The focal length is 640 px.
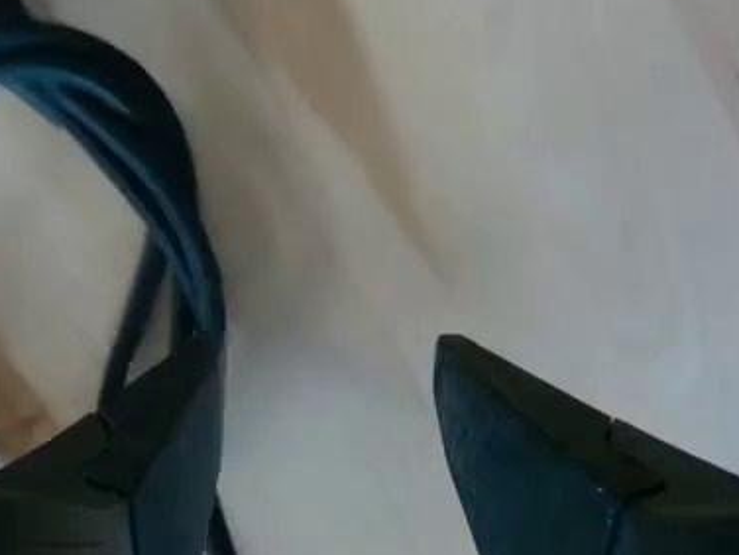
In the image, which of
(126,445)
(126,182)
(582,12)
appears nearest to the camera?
(126,445)

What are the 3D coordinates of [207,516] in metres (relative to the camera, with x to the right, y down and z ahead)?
(-0.023, 0.034, 0.090)

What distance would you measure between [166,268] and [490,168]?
7.4 cm

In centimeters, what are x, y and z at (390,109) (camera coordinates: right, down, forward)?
(0.4, -3.6, 13.9)

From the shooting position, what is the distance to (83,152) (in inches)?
5.02

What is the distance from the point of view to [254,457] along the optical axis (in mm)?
146

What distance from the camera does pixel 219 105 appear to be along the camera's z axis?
13.2 cm

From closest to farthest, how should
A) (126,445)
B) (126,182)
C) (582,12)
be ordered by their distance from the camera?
1. (126,445)
2. (126,182)
3. (582,12)

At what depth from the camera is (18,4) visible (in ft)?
0.347

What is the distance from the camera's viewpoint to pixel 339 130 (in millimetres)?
138

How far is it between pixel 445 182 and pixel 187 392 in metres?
0.083

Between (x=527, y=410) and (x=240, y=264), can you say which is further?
(x=240, y=264)

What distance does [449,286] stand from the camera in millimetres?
148

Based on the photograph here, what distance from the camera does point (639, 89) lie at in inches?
5.88

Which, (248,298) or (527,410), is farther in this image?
(248,298)

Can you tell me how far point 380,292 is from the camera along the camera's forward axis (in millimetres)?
145

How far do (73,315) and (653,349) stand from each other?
0.134 meters

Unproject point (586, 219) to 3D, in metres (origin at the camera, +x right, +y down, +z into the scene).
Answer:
(0.048, -0.013, 0.152)

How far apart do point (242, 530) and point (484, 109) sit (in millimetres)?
111

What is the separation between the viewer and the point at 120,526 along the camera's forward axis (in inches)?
2.13

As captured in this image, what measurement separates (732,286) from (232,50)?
0.417ft

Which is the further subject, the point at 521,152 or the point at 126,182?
the point at 521,152
